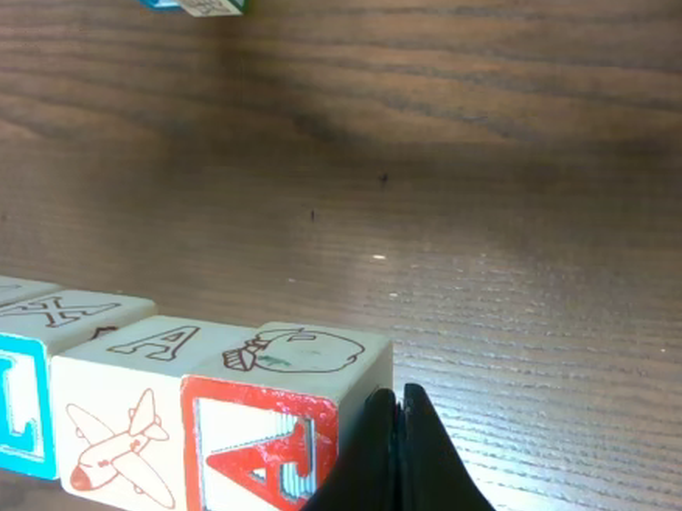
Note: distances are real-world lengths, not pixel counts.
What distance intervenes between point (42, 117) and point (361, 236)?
0.695ft

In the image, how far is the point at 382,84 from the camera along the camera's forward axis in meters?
0.226

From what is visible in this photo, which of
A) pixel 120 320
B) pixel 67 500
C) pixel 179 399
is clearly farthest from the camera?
pixel 67 500

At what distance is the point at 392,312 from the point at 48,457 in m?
0.140

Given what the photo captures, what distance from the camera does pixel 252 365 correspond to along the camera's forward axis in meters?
0.091

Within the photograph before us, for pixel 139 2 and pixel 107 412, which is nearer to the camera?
pixel 107 412

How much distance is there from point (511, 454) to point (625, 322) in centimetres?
6.8

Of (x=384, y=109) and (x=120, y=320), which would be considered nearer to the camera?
(x=120, y=320)

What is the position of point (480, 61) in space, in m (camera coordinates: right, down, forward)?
(0.060, -0.084, 0.210)

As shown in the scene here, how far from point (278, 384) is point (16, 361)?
55mm

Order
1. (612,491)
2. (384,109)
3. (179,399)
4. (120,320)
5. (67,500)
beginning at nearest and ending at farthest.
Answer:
(179,399) < (120,320) < (612,491) < (384,109) < (67,500)

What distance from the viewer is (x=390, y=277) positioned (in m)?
0.219

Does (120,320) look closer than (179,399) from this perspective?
No

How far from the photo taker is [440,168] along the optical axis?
0.702 ft

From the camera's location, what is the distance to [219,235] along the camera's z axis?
25.4cm

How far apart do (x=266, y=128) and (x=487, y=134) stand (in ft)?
0.349

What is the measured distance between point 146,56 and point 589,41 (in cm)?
22.4

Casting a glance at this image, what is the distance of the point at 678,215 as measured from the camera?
0.178 m

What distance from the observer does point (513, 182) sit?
202 millimetres

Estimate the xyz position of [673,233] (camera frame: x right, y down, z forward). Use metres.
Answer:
(0.125, -0.008, 0.178)

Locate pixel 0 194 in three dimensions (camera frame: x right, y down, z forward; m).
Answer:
(-0.200, -0.036, 0.314)

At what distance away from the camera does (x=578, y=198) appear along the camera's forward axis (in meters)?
0.192

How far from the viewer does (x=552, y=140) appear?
0.197 meters
